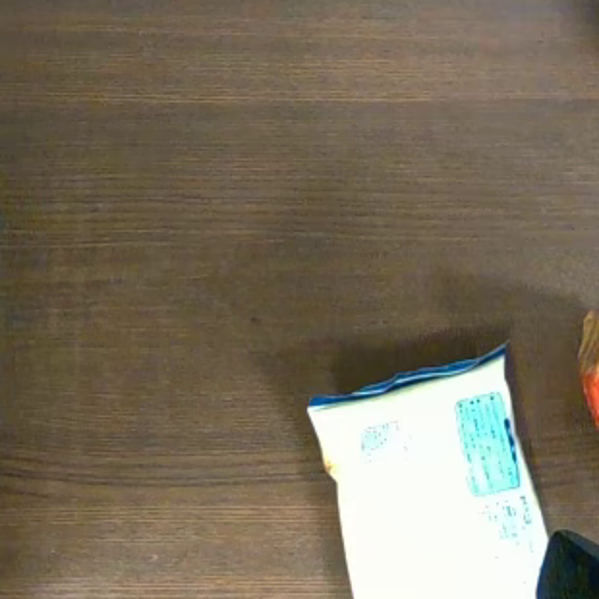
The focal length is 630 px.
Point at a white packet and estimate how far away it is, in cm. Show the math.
Location: (422, 456)
Endpoints: (347, 559), (539, 518)
Apparent span = √((539 − 347)² + (559 − 518)²) = 196 px
True span ≈ 11.8 cm
Distance from the camera = focal length × true span / apparent span = 630 × 11.8 / 196 = 37.9 cm
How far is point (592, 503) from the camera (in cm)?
40.7
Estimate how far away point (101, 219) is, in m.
0.44
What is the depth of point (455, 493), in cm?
37.9
